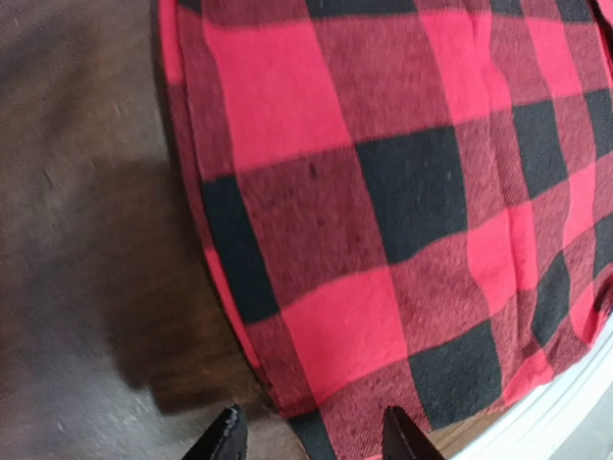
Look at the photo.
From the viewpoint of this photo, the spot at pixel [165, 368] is 9.1 centimeters away.
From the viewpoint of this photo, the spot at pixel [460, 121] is 10.6 centimeters away.
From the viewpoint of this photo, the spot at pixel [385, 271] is 10.6 centimeters away.
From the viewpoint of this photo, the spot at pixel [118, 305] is 8.4 centimeters away.
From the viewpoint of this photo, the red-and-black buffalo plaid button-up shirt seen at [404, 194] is 10.4 centimeters away.
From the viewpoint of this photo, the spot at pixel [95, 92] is 7.4 centimeters away.
